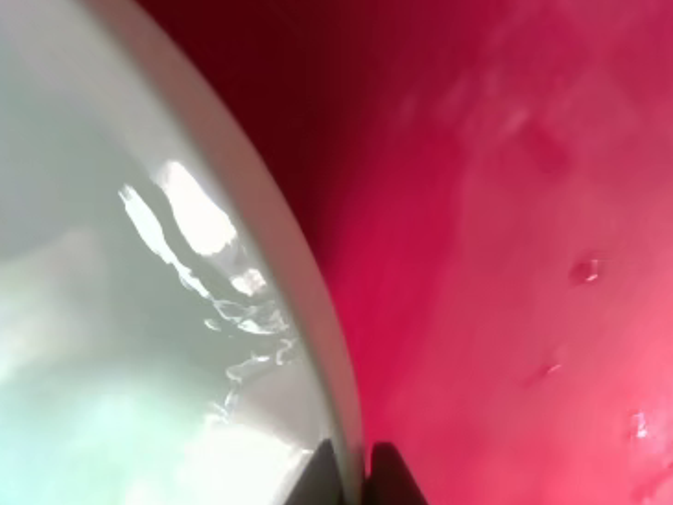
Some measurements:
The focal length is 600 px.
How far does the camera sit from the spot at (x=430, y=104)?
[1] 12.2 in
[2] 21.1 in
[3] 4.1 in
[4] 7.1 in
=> [3] 4.1 in
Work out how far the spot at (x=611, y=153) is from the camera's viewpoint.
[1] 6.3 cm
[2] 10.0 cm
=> [2] 10.0 cm
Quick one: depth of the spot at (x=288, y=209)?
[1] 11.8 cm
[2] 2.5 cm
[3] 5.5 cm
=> [1] 11.8 cm
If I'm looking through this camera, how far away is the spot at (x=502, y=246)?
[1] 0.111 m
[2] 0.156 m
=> [1] 0.111 m
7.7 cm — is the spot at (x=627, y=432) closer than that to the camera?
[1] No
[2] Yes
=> [1] No
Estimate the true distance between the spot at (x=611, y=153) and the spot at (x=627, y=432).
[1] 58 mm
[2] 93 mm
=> [1] 58 mm
